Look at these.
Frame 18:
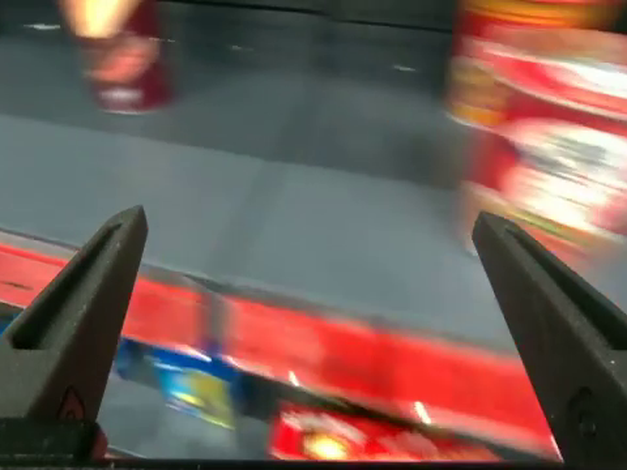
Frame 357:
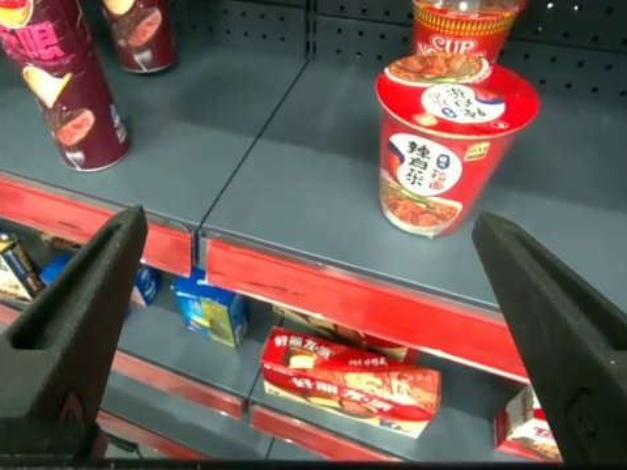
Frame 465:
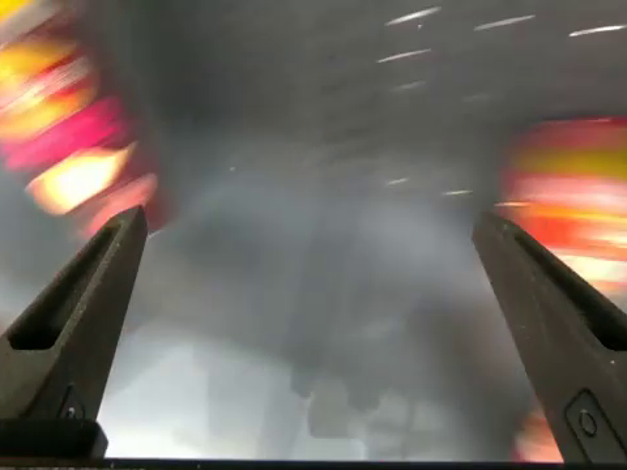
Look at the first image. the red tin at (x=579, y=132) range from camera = 21 centimetres.
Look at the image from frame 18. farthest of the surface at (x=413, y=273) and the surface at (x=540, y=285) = The surface at (x=413, y=273).
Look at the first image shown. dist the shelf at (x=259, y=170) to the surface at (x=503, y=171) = 17 centimetres.
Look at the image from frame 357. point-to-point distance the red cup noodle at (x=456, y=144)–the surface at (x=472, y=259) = 11 centimetres.
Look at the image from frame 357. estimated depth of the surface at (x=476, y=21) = 38 centimetres.
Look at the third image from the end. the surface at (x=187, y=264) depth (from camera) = 26 centimetres.
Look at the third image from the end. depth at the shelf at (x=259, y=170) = 33 centimetres.
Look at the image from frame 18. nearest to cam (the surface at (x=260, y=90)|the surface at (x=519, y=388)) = The surface at (x=519, y=388).
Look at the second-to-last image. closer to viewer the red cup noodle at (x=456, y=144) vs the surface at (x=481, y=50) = The red cup noodle at (x=456, y=144).
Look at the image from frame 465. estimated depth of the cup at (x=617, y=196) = 27 centimetres.
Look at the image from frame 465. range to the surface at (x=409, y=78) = 29 centimetres.
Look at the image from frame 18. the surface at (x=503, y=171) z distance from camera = 25 centimetres.
